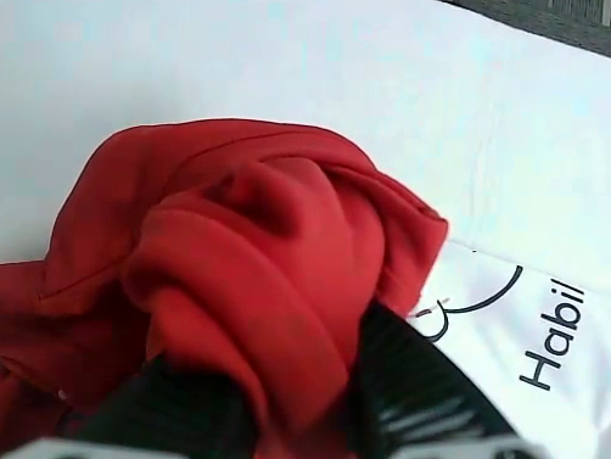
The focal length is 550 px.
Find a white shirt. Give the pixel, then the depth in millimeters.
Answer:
[545, 351], 278 millimeters

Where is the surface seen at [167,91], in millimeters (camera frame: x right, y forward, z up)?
(-79, 317, 79)

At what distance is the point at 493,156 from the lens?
1.073 ft

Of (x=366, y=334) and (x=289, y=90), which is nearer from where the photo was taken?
(x=366, y=334)

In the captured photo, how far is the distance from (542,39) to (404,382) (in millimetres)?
327

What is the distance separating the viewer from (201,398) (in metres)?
0.095

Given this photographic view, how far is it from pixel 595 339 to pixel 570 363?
0.060 feet

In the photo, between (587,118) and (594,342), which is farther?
(587,118)

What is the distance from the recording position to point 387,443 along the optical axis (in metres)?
0.084

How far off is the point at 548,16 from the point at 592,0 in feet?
0.440

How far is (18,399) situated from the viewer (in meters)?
0.230

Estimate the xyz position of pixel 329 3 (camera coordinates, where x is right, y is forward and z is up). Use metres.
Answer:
(0.015, 0.344, 0.143)

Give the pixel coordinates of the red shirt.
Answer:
[242, 255]

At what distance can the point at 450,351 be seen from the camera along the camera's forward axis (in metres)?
0.277

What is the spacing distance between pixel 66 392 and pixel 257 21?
23.1 cm

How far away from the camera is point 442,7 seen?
0.351 meters

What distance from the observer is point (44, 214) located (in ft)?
0.957

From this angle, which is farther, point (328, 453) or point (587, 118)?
point (587, 118)

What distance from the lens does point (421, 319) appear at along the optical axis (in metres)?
0.278
